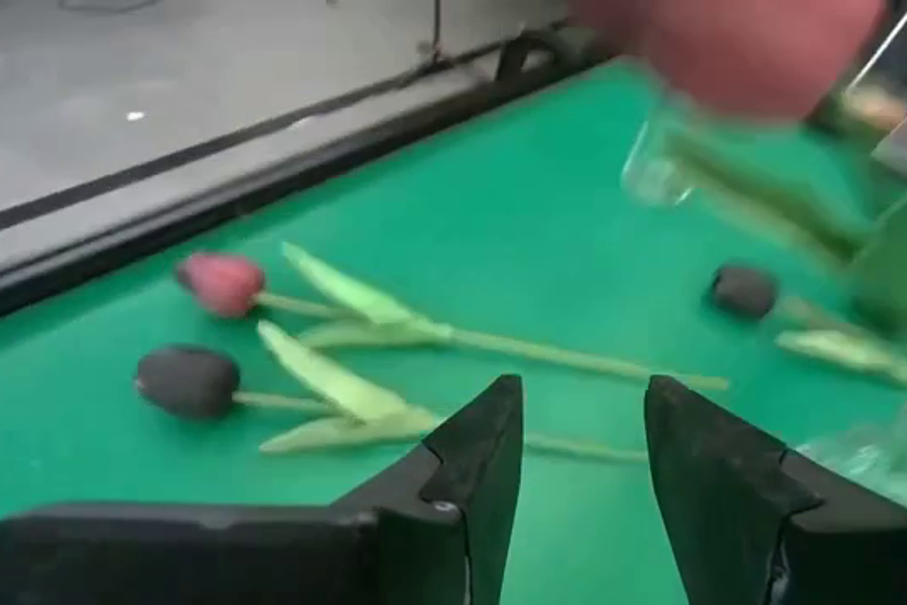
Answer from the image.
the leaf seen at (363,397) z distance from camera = 27.8 cm
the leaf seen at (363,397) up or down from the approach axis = Down
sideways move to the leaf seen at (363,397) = 9.0 cm to the left
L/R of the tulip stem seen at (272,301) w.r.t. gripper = Left
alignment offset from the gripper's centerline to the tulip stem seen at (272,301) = 15.9 cm to the left; 5.2 cm down
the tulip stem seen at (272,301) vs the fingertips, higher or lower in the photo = Higher
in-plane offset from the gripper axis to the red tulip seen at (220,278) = 17.5 cm to the left; 3.1 cm down
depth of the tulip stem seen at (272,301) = 32.5 cm
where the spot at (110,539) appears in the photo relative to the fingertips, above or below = Below
